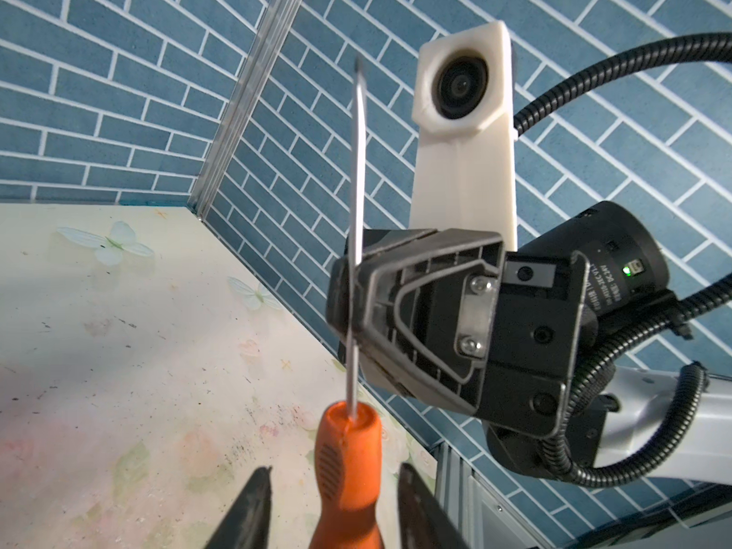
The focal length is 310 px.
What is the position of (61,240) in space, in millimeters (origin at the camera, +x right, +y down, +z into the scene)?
(-403, -42, 365)

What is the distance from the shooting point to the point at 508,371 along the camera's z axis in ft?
0.375

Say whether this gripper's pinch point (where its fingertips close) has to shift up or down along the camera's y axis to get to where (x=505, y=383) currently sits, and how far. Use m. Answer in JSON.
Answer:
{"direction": "up", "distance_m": 0.020}

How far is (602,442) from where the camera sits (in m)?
0.198

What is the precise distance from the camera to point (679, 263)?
46.0 cm

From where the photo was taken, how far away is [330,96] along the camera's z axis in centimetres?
55.3

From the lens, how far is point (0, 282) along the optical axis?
283 mm

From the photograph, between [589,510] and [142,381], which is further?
[589,510]

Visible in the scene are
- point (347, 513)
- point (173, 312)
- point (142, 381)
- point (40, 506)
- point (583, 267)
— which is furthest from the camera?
point (173, 312)

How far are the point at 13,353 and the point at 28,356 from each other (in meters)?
0.011

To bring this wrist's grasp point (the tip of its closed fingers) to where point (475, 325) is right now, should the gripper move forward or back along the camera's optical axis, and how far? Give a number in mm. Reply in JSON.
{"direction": "forward", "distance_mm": 21}

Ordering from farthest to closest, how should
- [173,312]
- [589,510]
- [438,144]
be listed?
[589,510] > [173,312] > [438,144]

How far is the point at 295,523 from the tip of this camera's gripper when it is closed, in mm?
307

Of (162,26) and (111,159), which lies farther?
(111,159)

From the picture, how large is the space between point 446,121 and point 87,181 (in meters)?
0.574

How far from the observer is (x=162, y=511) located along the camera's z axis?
244 millimetres

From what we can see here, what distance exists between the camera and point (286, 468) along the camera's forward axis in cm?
35.2

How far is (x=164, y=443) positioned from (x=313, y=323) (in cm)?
37.7

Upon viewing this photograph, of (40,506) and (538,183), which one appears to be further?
(538,183)

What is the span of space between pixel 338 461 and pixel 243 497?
0.026m

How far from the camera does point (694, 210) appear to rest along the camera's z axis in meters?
0.448

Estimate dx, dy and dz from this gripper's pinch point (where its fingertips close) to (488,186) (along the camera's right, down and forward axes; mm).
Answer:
(61, -90, 46)

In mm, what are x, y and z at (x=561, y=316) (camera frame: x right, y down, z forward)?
(68, 14, 117)

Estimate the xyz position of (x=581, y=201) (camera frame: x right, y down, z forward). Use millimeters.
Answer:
(299, -94, 477)

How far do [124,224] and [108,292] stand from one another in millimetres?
153

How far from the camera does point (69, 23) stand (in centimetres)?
33.7

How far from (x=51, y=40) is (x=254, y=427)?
0.485 metres
